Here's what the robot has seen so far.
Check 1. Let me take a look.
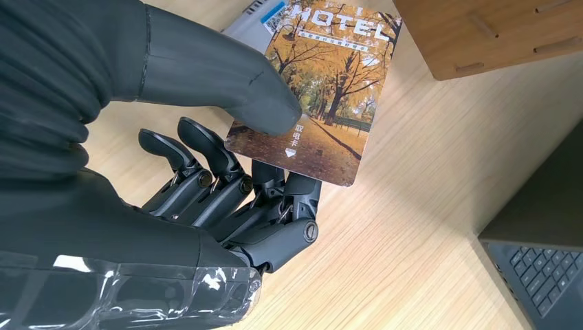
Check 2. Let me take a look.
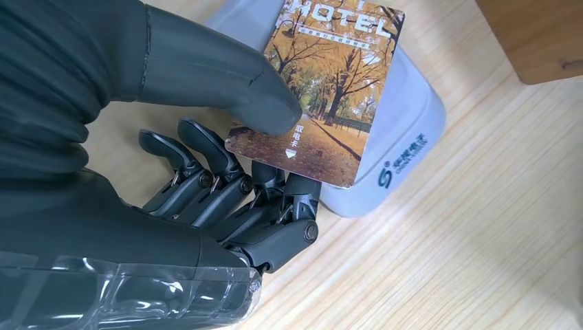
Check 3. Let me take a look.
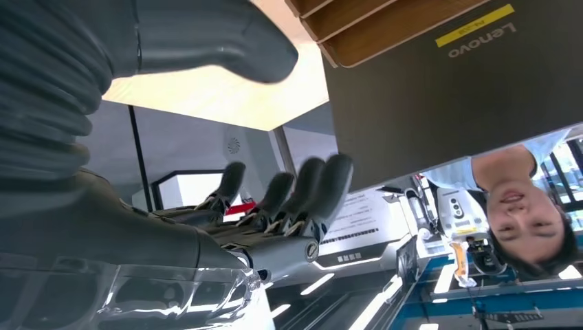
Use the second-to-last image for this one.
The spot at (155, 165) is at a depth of 0.18 m.
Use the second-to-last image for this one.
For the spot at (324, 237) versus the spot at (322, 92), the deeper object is the spot at (324, 237).
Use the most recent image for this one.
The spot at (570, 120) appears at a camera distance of 0.24 m.
